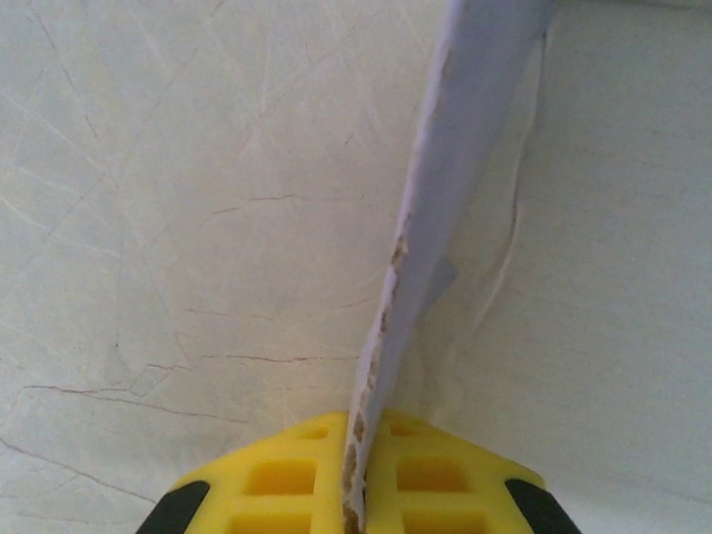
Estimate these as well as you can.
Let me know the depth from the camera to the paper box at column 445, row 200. Approx. 8.5 cm.
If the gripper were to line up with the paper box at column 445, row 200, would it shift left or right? Right.
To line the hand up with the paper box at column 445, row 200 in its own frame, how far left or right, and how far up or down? Right by 1.8 cm, then up by 4.7 cm.
